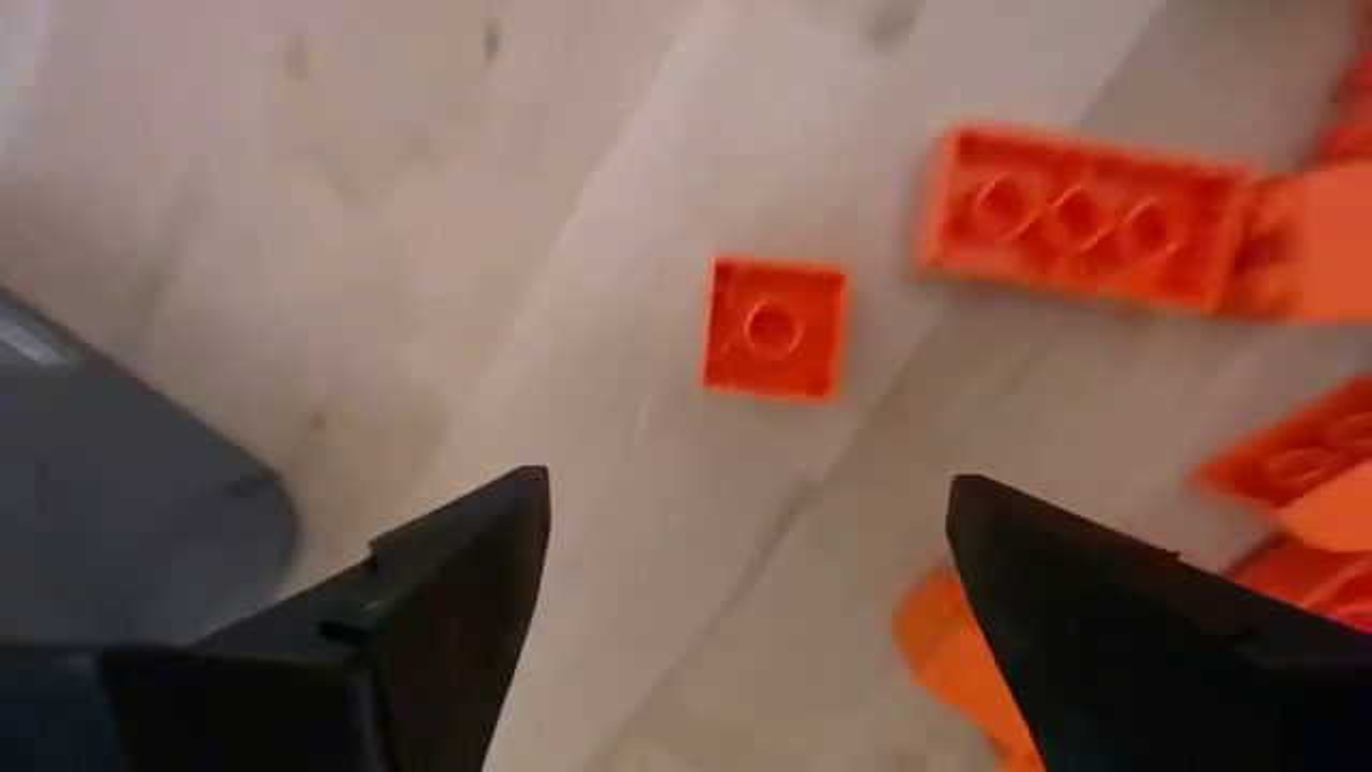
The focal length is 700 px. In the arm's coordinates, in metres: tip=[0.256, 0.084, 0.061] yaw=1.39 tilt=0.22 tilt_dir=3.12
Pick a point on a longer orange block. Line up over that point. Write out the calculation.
Longer orange block: pixel (1083, 215)
Spot straight below the gripper: (740, 425)
Gap right in the image ~ 0.074 m
Gap up in the image ~ 0.051 m
Image right, in the arm's axes = (cos(yaw), sin(yaw)) = (cos(1.39), sin(1.39)) = (0.180, 0.984)
Image up, in the arm's axes = (-sin(yaw), cos(yaw)) = (-0.984, 0.180)
Move = gap right * image right + gap up * image up = 0.074 * (0.180, 0.984) + 0.051 * (-0.984, 0.180) = (-0.037, 0.082) m
New position = tip + move = (0.256, 0.084) + (-0.037, 0.082) = (0.219, 0.166) m
Length of the move = sqrt((-0.037)**2 + 0.082**2) = 0.090 m
Already lined up (within 0.02 m)? 0.090 >= 0.02, so no
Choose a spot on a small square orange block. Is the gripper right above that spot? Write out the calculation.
Small square orange block: pixel (774, 324)
Spot straight below the gripper: (740, 425)
Gap right in the image ~ 0.007 m
Gap up in the image ~ 0.028 m
Image right, in the arm's axes = (cos(yaw), sin(yaw)) = (cos(1.39), sin(1.39)) = (0.180, 0.984)
Image up, in the arm's axes = (-sin(yaw), cos(yaw)) = (-0.984, 0.180)
Move = gap right * image right + gap up * image up = 0.007 * (0.180, 0.984) + 0.028 * (-0.984, 0.180) = (-0.026, 0.012) m
New position = tip + move = (0.256, 0.084) + (-0.026, 0.012) = (0.230, 0.096) m
Length of the move = sqrt((-0.026)**2 + 0.012**2) = 0.029 m
Lined up (within 0.02 m)? 0.029 >= 0.02, so no
